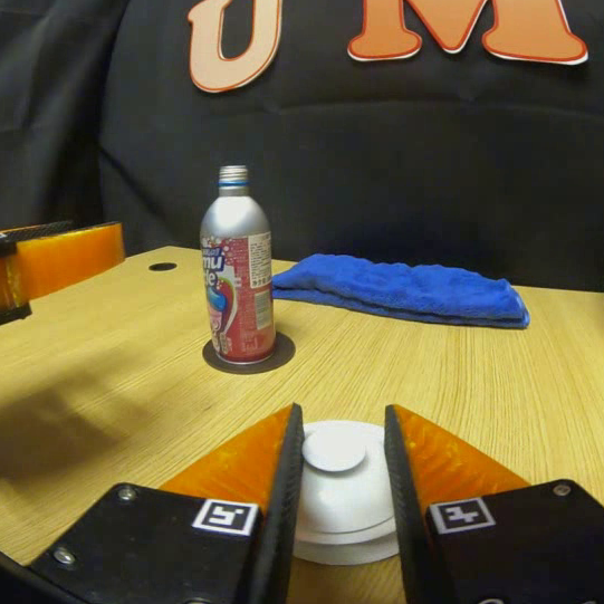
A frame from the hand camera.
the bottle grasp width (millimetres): 57
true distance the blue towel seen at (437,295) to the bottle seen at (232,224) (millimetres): 284
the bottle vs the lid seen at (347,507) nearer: lid
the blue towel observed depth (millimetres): 443
